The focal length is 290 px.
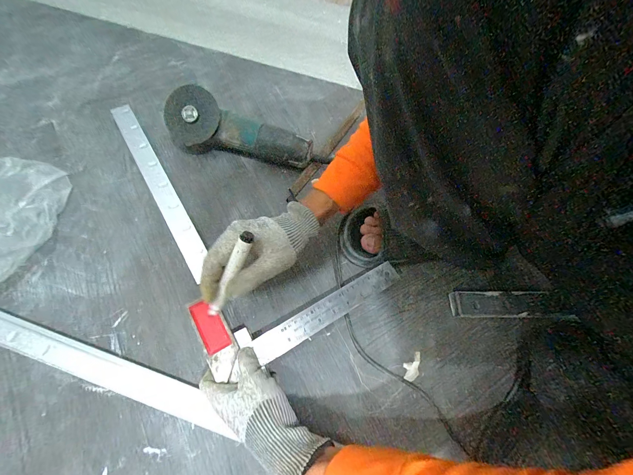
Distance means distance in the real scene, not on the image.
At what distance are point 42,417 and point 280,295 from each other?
1.189 feet

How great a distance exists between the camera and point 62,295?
1.498 feet

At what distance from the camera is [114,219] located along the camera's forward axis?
0.514 m

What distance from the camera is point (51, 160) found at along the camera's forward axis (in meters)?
0.554

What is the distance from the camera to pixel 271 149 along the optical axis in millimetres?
537

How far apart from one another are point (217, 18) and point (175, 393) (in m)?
0.934

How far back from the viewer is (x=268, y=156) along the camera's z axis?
54.8 centimetres

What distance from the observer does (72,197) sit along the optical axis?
528 millimetres

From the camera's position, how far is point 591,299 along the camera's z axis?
42.0cm

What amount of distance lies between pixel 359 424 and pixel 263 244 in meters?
0.300

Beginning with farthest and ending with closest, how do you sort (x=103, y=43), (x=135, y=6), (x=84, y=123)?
1. (x=135, y=6)
2. (x=103, y=43)
3. (x=84, y=123)

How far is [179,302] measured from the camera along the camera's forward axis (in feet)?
1.519

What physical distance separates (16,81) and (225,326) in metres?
0.714

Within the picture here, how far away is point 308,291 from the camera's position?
485 millimetres

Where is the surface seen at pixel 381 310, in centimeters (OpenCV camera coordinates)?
(10.9, 12.3, 48.2)

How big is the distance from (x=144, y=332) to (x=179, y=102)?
1.271ft

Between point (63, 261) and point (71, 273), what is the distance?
29mm

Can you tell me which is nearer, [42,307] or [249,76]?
[42,307]

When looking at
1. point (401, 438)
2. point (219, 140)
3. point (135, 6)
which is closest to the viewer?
point (401, 438)

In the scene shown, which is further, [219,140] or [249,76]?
[249,76]

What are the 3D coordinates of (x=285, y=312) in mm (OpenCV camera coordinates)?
(-52, 123, 470)

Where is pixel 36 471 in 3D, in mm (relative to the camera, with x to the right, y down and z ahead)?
(-359, 301, 367)

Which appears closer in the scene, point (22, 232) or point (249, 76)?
point (22, 232)
